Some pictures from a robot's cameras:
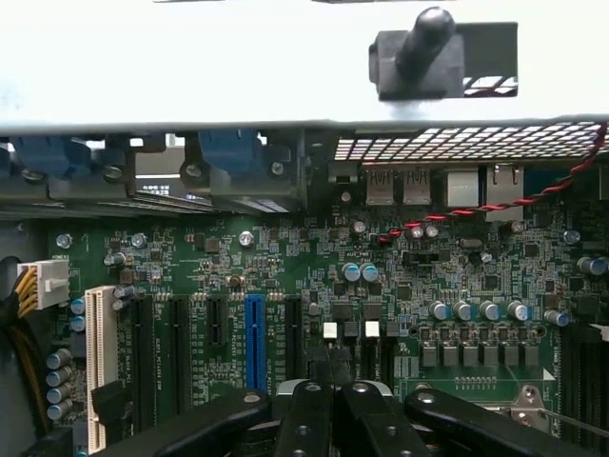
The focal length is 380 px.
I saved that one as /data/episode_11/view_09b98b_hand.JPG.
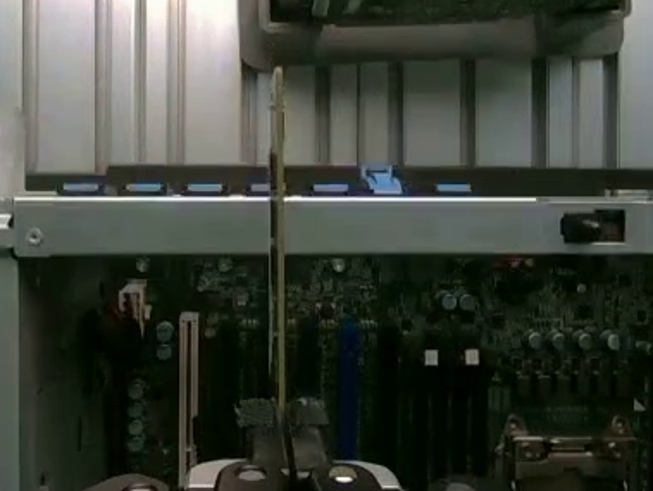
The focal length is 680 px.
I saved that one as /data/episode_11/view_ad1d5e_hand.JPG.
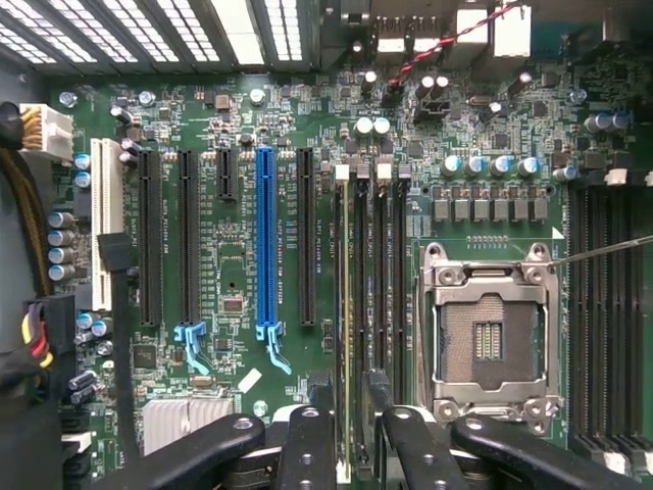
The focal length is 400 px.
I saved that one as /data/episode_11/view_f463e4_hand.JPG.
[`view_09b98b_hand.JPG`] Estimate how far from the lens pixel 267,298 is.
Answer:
20.1 centimetres
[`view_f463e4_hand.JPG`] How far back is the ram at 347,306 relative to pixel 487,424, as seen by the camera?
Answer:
10.9 centimetres
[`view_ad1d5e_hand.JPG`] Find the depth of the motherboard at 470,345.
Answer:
36.6 centimetres
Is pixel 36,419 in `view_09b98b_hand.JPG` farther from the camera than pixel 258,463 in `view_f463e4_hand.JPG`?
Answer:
yep
